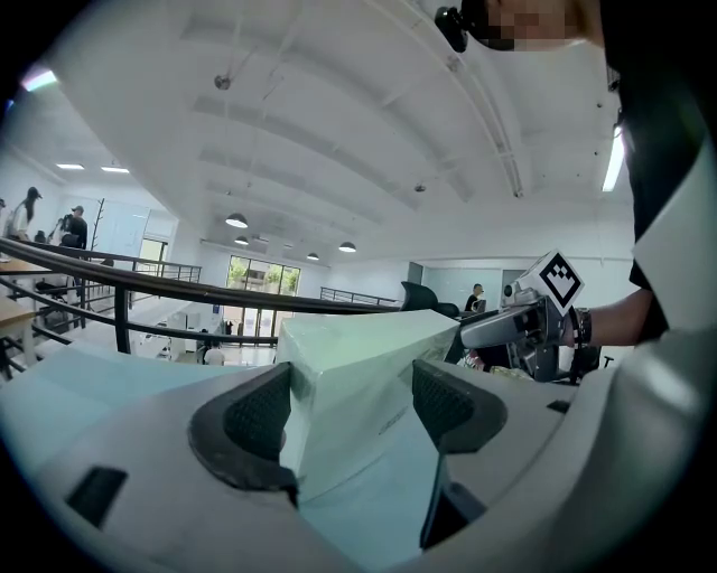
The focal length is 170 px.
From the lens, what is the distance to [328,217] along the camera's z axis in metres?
5.671

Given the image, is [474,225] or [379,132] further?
[474,225]

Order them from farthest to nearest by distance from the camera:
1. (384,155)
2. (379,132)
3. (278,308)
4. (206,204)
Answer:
(206,204) → (384,155) → (379,132) → (278,308)

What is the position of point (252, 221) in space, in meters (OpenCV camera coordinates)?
(-4.023, -2.377, 5.801)

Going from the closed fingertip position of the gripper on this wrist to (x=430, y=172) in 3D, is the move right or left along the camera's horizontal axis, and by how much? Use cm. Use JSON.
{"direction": "right", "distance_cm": 160.0}

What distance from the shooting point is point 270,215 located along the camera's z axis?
17.911 ft

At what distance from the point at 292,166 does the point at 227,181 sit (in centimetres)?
210.8

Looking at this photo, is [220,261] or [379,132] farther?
[220,261]

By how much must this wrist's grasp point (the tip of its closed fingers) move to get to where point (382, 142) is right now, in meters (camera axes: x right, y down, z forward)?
(0.492, -2.633, 2.472)

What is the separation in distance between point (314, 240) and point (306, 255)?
2.489ft

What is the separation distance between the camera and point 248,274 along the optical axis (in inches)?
242.55

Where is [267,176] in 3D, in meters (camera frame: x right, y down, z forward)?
(-2.212, -2.649, 3.542)

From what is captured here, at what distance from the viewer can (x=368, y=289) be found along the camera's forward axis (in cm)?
622.2

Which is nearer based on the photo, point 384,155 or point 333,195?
point 384,155

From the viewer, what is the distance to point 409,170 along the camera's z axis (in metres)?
3.197

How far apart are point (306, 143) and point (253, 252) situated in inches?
200.17

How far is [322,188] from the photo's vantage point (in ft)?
14.109

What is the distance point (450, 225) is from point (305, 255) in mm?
5604

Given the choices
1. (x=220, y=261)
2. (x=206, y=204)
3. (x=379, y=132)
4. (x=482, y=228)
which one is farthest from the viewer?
(x=220, y=261)

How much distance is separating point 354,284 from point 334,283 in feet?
3.350

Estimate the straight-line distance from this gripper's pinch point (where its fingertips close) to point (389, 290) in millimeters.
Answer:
5563

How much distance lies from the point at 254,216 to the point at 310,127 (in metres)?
4.315

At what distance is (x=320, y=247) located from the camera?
7.214 meters

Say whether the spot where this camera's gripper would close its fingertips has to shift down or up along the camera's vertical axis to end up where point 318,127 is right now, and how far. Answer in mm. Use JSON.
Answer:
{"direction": "up", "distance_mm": 2831}

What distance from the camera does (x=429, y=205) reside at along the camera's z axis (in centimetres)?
426.4

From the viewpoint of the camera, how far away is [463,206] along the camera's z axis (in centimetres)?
370.3

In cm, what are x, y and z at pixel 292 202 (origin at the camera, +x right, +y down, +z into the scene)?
(-195.6, -249.8, 481.6)
